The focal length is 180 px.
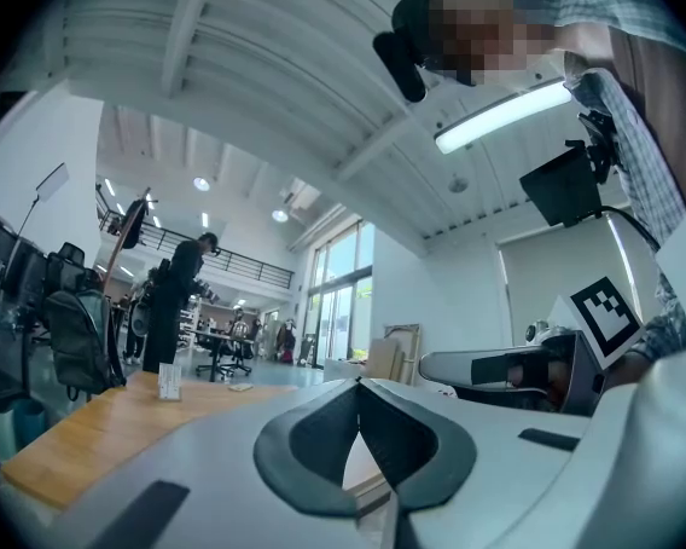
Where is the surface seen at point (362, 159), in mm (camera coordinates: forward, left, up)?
(1628, -182, 1128)

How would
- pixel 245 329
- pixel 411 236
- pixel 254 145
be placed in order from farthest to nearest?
pixel 411 236 → pixel 245 329 → pixel 254 145

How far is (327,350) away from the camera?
4587 millimetres

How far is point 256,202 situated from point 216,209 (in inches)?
52.79

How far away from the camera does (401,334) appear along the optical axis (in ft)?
9.334

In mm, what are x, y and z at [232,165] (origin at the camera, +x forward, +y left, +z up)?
(4406, 3131, 3121)

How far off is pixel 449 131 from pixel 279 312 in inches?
245.43

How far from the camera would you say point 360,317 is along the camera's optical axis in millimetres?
4145

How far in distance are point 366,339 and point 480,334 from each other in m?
2.300

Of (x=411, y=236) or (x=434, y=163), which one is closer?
(x=434, y=163)

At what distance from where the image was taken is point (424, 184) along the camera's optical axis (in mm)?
1981

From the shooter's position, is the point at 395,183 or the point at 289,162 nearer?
the point at 289,162

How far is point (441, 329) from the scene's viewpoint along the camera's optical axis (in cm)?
239.0

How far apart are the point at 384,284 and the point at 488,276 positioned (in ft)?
6.171

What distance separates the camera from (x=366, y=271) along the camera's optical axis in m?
4.357

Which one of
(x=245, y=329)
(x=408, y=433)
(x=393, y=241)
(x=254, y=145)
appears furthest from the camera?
(x=393, y=241)

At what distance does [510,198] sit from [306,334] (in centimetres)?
556.4

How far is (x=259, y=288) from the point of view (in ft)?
19.774

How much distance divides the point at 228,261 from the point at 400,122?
6.125 m

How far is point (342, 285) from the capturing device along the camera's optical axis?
5.005m

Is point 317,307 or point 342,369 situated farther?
point 317,307

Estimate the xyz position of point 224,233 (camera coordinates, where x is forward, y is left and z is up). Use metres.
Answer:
(5.490, 3.939, 1.380)

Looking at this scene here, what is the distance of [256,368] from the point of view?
3570 mm
